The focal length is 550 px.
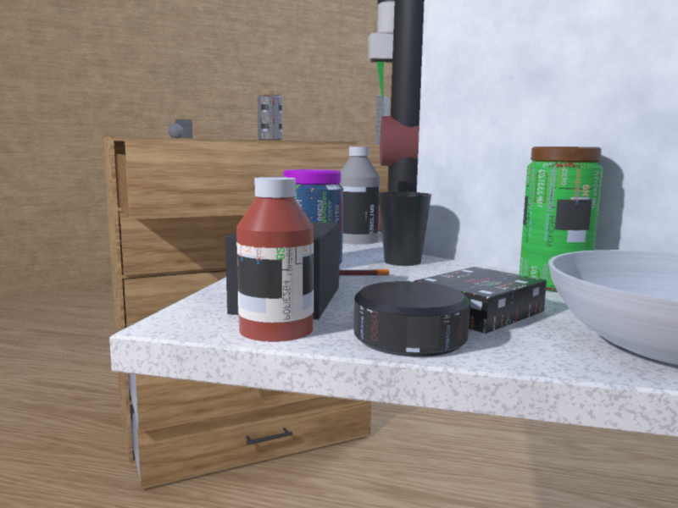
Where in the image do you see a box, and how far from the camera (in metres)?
[495, 295], 0.430 metres

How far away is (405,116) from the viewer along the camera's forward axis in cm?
91.1

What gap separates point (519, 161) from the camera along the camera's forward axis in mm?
640

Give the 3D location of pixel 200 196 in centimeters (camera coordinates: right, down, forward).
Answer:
(-29.4, -12.3, 117.4)

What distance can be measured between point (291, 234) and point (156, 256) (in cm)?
109.2

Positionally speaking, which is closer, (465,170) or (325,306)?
(325,306)

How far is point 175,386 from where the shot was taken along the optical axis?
1303 mm

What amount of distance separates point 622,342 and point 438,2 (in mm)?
495

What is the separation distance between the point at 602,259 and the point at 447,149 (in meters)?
0.280

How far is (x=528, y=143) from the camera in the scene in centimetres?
63.1

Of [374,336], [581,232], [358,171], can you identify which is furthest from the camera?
[358,171]

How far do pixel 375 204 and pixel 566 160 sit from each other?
0.340 metres

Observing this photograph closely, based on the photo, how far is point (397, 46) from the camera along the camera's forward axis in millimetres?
892

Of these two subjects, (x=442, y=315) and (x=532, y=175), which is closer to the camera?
(x=442, y=315)

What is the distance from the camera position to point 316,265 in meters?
0.450

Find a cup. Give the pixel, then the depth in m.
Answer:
(403, 226), 0.663 m

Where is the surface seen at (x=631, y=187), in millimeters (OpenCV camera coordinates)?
(296, -67, 560)

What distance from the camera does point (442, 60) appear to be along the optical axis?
0.696 meters

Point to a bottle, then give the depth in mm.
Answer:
[360, 198], 816 mm

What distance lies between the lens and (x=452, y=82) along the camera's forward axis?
2.262 ft
